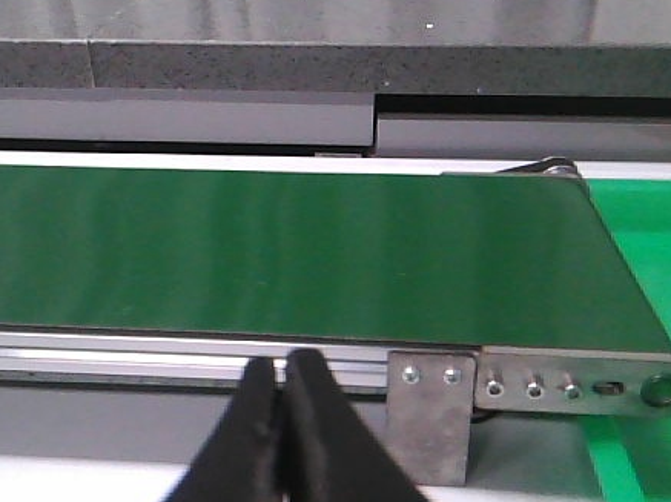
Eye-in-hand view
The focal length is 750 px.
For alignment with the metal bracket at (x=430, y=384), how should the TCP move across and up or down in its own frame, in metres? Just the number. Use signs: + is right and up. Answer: [0.056, -0.099]
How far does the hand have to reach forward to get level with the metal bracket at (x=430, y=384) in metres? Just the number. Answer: 0.155
